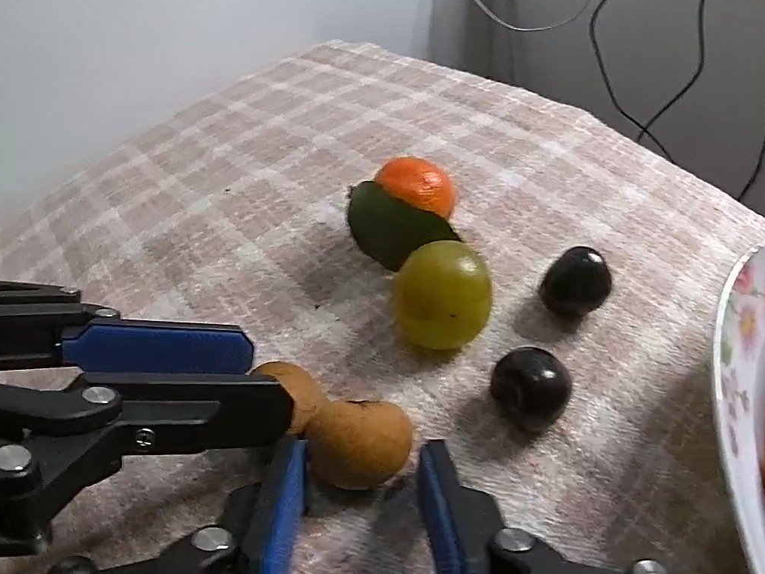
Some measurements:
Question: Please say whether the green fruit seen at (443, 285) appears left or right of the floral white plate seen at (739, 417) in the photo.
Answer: left

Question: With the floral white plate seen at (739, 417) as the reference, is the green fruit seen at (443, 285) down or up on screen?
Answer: up

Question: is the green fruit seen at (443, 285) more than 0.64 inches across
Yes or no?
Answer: yes

